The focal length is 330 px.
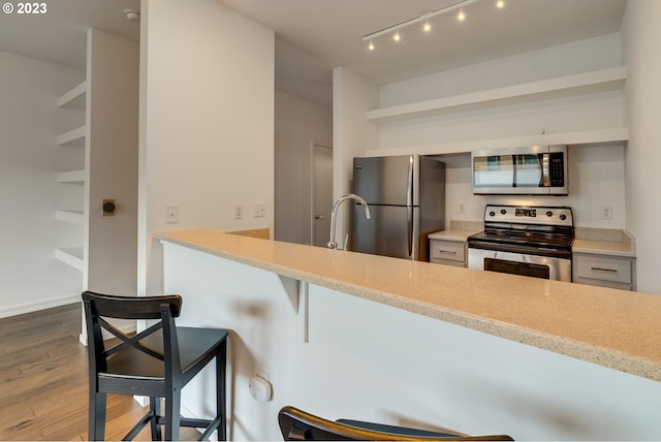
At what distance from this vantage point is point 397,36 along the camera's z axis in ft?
8.64

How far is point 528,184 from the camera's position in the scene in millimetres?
2814

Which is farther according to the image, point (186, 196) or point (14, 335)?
point (14, 335)

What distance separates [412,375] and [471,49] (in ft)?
10.0

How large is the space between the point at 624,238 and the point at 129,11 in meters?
4.27

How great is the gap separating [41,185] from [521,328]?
4607 millimetres

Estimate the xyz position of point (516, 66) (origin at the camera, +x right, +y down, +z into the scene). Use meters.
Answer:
(1.80, -1.49, 3.14)

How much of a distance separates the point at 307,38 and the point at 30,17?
2160 mm

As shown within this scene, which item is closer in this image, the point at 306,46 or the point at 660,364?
the point at 660,364

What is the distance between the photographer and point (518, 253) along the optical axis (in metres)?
2.60

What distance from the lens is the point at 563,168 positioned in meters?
2.66

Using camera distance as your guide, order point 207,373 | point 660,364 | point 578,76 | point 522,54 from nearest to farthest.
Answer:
1. point 660,364
2. point 207,373
3. point 578,76
4. point 522,54

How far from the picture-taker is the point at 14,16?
253 cm

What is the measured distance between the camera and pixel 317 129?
4828mm

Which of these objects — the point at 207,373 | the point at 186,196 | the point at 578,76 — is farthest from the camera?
the point at 578,76

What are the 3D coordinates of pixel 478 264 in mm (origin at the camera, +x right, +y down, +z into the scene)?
(1271, 376, 2795)

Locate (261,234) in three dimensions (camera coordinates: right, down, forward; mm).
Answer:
(-552, 112, 2621)

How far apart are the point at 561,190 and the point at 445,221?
114 centimetres

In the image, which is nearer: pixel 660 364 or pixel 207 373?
pixel 660 364

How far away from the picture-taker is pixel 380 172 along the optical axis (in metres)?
3.22

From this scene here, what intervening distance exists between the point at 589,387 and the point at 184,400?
202 centimetres

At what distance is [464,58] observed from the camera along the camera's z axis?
3.20 m

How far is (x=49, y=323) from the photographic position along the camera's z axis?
3.21 m
